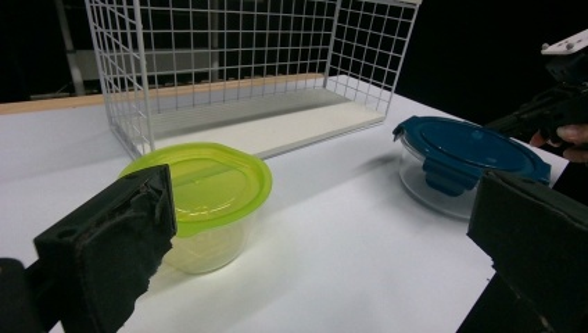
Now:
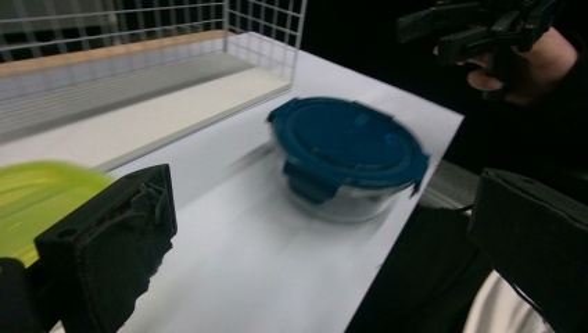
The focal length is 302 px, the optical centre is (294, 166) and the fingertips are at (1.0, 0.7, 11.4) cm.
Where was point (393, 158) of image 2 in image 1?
[516, 164]
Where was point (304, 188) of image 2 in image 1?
[440, 182]
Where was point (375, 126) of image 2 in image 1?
[491, 140]
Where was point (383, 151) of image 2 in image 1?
[506, 159]
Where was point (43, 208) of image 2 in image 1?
[221, 178]
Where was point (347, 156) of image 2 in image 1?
[475, 158]
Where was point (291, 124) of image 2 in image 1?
[419, 133]
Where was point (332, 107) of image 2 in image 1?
[448, 124]
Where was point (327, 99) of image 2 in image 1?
[442, 118]
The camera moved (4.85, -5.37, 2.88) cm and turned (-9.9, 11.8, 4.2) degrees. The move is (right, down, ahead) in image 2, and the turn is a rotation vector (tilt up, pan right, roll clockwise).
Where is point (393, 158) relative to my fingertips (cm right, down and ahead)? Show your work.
Match in image 1: (516, 164)
Lens distortion: small
Without the rotation = (516, 164) rotated by (9.9, -11.8, -4.2) degrees = (432, 102)
Parallax in y = 102 − 158 = -56 px
Pixels from centre = 102 − 166 = -64 px
Depth = (focal length × move down − pixels from centre × move ahead) / parallax = (302 × (-5.37) − (-64) × 2.88) / (-56) = (-1621.74 − (-184.32)) / (-56) = -1437.42 / (-56) = 25.7 cm
Right of the camera = (x − centre x) × depth / focal length = (393 − 294) × 25.7 / 302 = 8.4 cm
Down from the camera = (y − centre y) × depth / focal length = (158 − 166) × 25.7 / 302 = -0.7 cm
Offset = (right, down, depth) − fingertips = (8.4, -0.7, 25.7) − (1.0, 0.7, 11.4) = (7.4, -1.4, 14.3) cm
Between the fingers? no
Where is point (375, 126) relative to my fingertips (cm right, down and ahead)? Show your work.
Match in image 1: (491, 140)
Lens distortion: small
Without the rotation = (491, 140) rotated by (9.9, -11.8, -4.2) degrees = (412, 80)
Parallax in y = 80 − 126 = -46 px
Pixels from centre = 80 − 166 = -86 px
Depth = (focal length × move down − pixels from centre × move ahead) / parallax = (302 × (-5.37) − (-86) × 2.88) / (-46) = (-1621.74 − (-247.68)) / (-46) = -1374.06 / (-46) = 29.9 cm
Right of the camera = (x − centre x) × depth / focal length = (375 − 294) × 29.9 / 302 = 8.0 cm
Down from the camera = (y − centre y) × depth / focal length = (126 − 166) × 29.9 / 302 = -4.0 cm
Offset = (right, down, depth) − fingertips = (8.0, -4.0, 29.9) − (1.0, 0.7, 11.4) = (7.0, -4.7, 18.5) cm
Between the fingers? no
